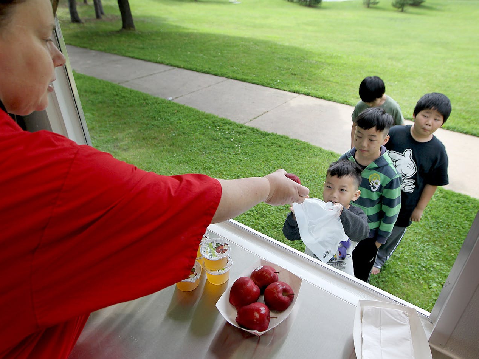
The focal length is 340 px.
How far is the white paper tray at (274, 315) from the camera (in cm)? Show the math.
Endpoints: (279, 266), (240, 328)
True size ≈ 21.4 cm
Apparent size = √((279 − 240)² + (328 − 266)²) = 73 px
Depth = focal length × true size / apparent size = 340 × 21.4 / 73 = 99.7 cm
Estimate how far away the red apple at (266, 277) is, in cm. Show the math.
Endpoints: (254, 283), (274, 268)
True size ≈ 7.6 cm
Apparent size = √((274 − 254)² + (283 − 268)²) = 25 px
Depth = focal length × true size / apparent size = 340 × 7.6 / 25 = 103.4 cm
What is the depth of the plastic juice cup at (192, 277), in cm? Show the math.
Endpoints: (200, 264), (178, 289)
True size ≈ 10.4 cm
Apparent size = √((200 − 178)² + (289 − 264)²) = 33 px
Depth = focal length × true size / apparent size = 340 × 10.4 / 33 = 107.2 cm
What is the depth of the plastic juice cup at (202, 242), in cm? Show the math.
Endpoints: (207, 230), (197, 260)
True size ≈ 10.6 cm
Apparent size = √((207 − 197)² + (260 − 230)²) = 32 px
Depth = focal length × true size / apparent size = 340 × 10.6 / 32 = 112.6 cm
